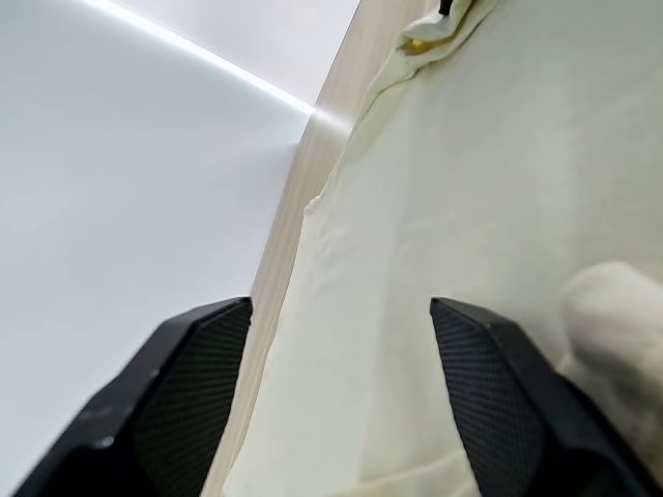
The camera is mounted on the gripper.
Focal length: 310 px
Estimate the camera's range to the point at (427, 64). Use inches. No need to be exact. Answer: The camera sees the point at (427, 64) at a depth of 9 inches.
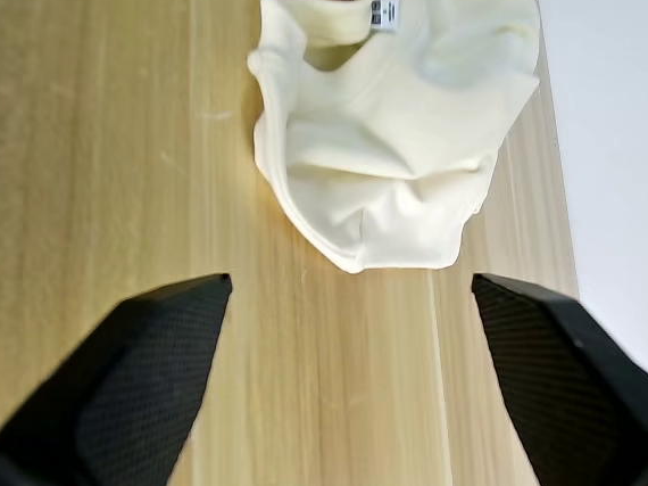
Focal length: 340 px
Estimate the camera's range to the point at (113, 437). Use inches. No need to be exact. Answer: The camera sees the point at (113, 437) at a depth of 2 inches.
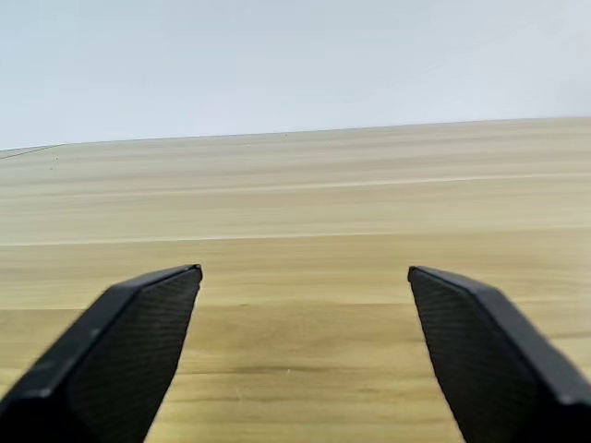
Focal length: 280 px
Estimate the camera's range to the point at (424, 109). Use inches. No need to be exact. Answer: The camera sees the point at (424, 109) at a depth of 19 inches.
